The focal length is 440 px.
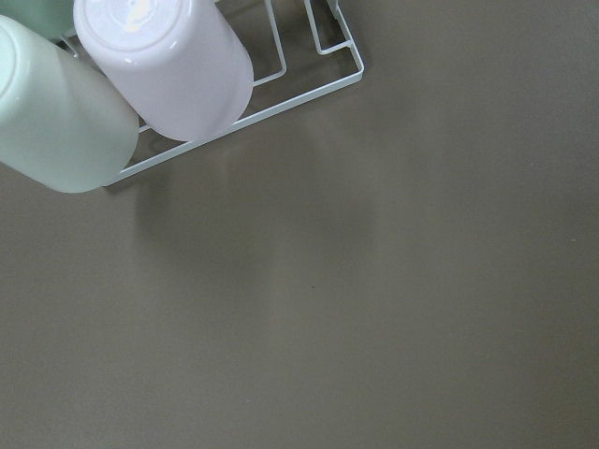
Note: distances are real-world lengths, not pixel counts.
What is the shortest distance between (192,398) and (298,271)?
0.12 m

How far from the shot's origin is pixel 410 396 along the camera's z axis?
0.32 meters

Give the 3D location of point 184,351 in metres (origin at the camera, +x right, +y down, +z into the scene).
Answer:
(-0.088, 0.095, 0.334)

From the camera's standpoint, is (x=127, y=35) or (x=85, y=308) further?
(x=85, y=308)

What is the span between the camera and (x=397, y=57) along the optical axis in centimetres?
34.6

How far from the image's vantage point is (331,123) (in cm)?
34.4

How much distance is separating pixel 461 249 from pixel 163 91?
0.24 meters

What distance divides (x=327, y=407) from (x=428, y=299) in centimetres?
11.1

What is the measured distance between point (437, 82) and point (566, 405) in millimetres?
262

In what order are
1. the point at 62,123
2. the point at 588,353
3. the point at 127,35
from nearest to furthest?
the point at 127,35 < the point at 62,123 < the point at 588,353

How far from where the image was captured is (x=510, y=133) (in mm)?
337

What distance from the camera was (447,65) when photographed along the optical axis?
0.34m

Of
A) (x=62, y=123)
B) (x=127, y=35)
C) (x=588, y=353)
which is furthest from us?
(x=588, y=353)

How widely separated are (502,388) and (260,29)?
0.34 meters

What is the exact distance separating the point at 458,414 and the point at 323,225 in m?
0.17

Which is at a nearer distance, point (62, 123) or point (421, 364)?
point (62, 123)

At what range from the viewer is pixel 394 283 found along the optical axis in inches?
13.04

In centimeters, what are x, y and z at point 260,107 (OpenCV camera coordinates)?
(-3.1, -9.6, 34.7)

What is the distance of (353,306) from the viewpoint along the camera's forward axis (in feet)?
1.09

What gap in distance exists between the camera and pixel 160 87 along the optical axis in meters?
0.20

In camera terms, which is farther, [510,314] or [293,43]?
[293,43]

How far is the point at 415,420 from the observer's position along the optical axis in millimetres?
322

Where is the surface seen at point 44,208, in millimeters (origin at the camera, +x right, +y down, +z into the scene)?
(-204, -15, 348)
